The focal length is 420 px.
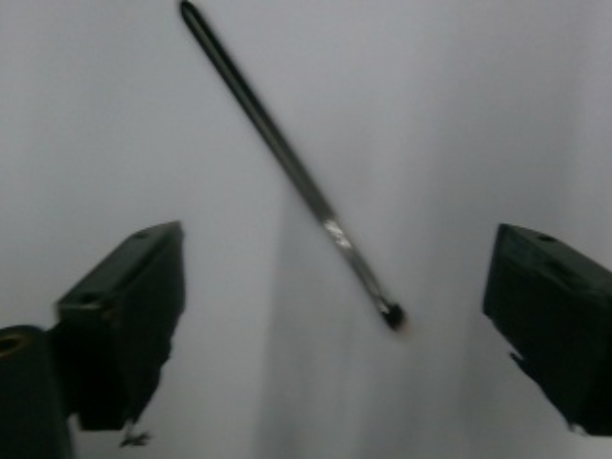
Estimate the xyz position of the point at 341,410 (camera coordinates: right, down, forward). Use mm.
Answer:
(14, 73, 168)

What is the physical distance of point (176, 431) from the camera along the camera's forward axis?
17.0cm

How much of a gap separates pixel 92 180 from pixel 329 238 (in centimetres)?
9.9

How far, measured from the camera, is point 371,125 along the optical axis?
163mm

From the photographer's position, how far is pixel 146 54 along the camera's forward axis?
163mm

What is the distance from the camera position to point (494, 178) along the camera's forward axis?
0.535 feet

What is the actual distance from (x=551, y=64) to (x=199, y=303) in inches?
6.53

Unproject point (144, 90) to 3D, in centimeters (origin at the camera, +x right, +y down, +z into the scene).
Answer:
(-6.5, -5.6, 16.4)

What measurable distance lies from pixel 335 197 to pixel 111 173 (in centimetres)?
9.1

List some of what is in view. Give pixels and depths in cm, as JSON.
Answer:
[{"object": "brush", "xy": [291, 167], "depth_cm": 16.2}]

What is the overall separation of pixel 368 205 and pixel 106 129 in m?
0.110

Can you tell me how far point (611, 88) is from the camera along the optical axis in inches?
6.33

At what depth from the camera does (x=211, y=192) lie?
165 mm

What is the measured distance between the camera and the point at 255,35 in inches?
6.38

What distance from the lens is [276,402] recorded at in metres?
0.169
